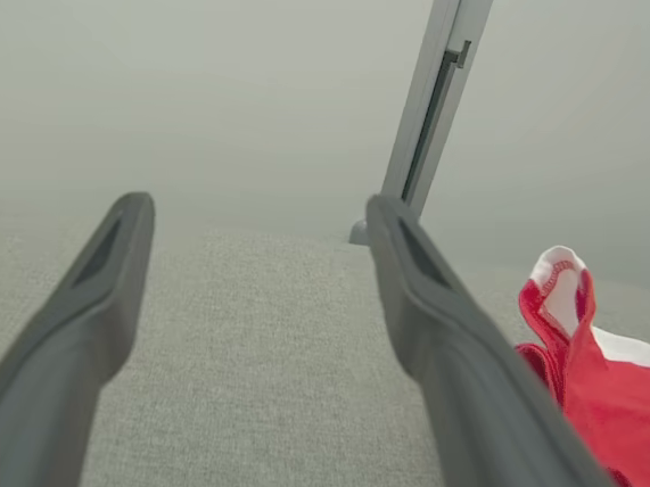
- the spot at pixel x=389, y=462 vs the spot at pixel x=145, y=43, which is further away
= spot at pixel x=145, y=43
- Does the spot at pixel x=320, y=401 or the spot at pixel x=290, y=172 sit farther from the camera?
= spot at pixel x=290, y=172
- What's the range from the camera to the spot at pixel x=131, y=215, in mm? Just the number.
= 96
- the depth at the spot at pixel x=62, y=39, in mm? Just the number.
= 678
